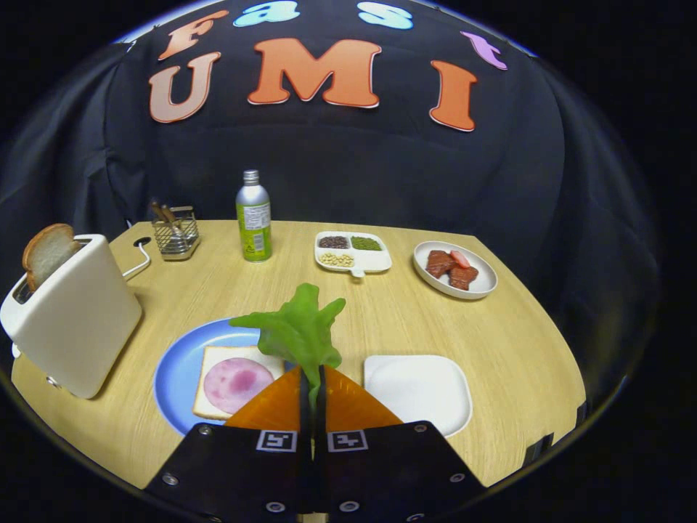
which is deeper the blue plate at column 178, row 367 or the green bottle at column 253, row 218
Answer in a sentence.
Depth comparison of the blue plate at column 178, row 367 and the green bottle at column 253, row 218: the farther is the green bottle.
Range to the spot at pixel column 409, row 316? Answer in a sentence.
From the viewpoint of this photo, the spot at pixel column 409, row 316 is 37.4 centimetres away.
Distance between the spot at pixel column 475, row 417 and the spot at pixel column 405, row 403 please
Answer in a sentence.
distance from the spot at pixel column 475, row 417 to the spot at pixel column 405, row 403 is roughly 10.7 centimetres
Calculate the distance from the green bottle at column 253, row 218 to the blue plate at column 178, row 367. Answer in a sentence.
The vector from the green bottle at column 253, row 218 to the blue plate at column 178, row 367 has a length of 31.1 centimetres.
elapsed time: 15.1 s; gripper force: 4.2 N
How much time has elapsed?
The elapsed time is 15.1 s.
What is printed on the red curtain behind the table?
The curtain is black or dark navy, not red; it has colourful letters on it
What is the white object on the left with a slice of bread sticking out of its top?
A toaster
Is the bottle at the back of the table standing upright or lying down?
Standing upright
